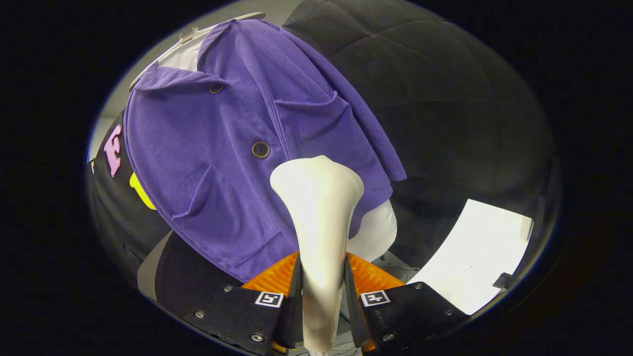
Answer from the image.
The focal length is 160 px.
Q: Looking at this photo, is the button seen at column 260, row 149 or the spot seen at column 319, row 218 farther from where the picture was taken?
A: The button.
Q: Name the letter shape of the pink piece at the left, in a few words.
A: Letter F
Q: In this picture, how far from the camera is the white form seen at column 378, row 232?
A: ~255 mm.
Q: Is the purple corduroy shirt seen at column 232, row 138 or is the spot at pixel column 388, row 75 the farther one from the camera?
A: The spot at pixel column 388, row 75.
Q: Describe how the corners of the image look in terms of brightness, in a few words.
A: Completely black, heavily vignetted
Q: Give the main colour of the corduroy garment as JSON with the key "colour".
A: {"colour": "purple"}
